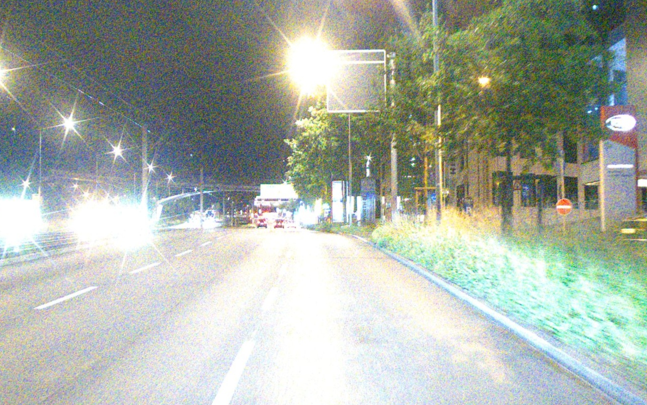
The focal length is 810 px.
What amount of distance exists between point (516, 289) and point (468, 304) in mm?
1900

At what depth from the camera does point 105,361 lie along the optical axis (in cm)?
796

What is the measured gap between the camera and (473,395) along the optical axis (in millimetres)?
6592

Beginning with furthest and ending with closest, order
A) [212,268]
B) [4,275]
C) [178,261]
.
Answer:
[178,261] → [212,268] → [4,275]

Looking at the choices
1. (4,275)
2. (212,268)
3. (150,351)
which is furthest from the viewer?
(212,268)

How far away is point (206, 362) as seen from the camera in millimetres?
7936

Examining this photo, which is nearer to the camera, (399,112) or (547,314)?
(547,314)

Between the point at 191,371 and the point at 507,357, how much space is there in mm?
3213

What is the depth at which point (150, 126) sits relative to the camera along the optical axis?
57.8 m

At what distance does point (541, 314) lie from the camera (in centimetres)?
982

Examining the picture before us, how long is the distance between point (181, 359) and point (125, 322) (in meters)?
2.72

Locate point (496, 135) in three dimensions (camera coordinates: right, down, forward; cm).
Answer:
(357, -131, 1656)

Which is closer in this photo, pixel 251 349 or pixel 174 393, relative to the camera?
pixel 174 393

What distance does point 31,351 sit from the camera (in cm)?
847

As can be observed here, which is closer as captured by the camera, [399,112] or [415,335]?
[415,335]

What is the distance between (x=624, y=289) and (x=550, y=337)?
3.03ft

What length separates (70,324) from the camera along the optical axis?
402 inches

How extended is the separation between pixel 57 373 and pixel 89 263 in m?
13.5

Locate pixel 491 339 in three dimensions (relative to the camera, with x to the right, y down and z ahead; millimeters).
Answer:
(1967, 1522, 9401)

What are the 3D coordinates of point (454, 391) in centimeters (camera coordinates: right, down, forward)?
(110, 151, 678)

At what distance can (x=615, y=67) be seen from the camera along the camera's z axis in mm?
14577

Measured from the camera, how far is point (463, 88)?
1721 cm

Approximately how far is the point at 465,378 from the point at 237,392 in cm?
208
